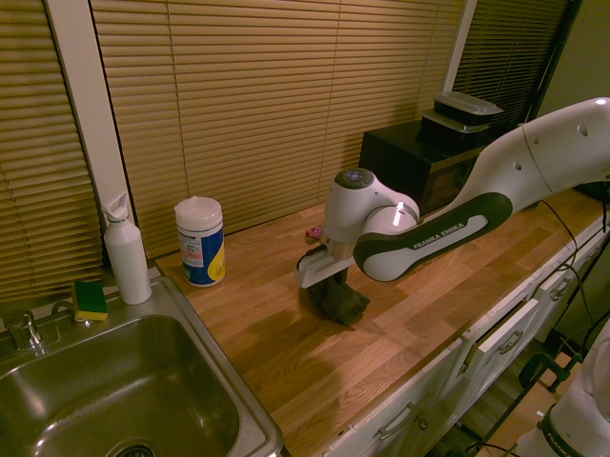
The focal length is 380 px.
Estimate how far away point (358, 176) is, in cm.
68.6
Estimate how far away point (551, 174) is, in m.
0.51
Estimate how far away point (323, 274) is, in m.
0.82
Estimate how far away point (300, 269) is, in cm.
79.2
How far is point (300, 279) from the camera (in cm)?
80.3
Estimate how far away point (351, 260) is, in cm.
84.4
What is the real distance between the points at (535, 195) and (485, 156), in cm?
8.8
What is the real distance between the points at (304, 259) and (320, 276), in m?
0.07
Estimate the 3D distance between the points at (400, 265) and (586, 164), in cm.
28.3
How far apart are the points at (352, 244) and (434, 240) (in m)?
0.20
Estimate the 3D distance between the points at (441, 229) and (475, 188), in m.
0.07
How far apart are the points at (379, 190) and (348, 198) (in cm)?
5.8
